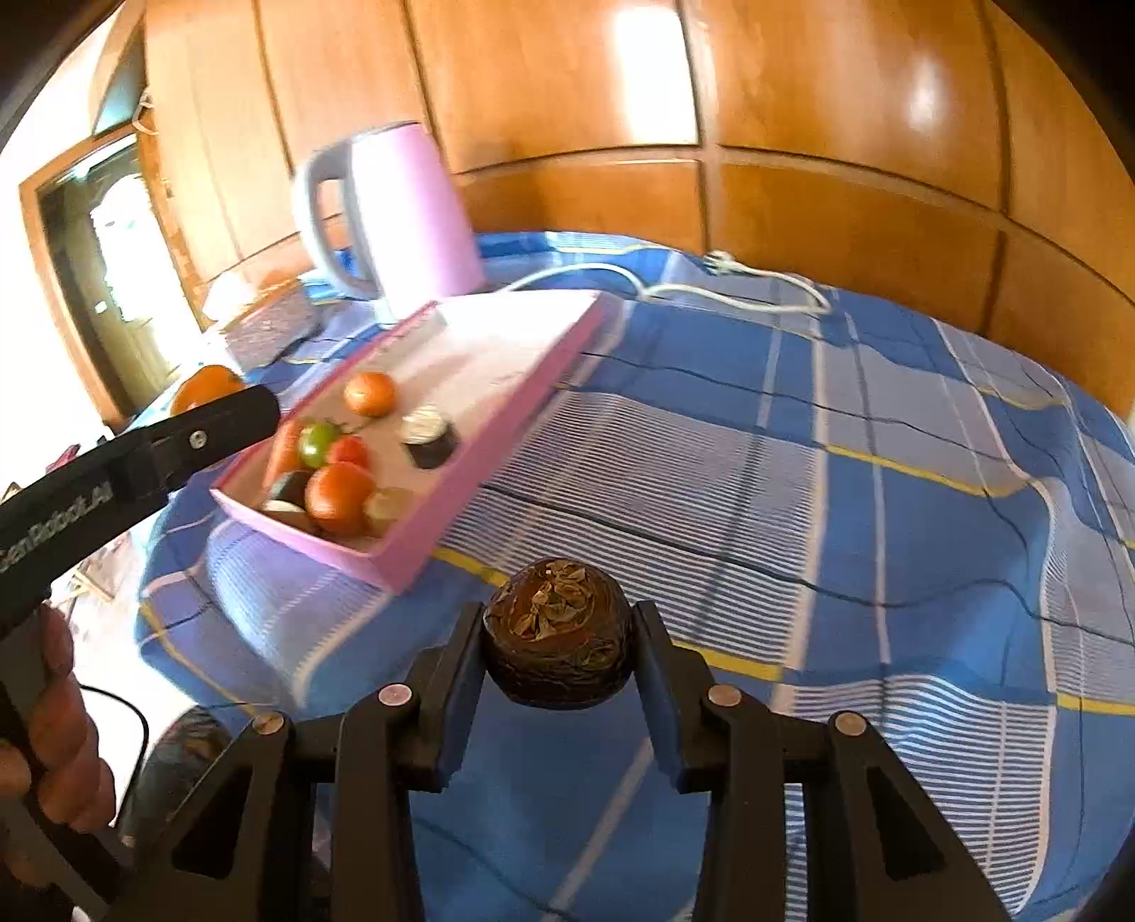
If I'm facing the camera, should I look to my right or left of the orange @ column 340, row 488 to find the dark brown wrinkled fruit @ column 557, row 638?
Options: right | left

left

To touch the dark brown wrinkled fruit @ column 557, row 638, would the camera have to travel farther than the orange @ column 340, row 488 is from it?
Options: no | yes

no

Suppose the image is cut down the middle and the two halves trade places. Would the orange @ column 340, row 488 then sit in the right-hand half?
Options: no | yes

yes

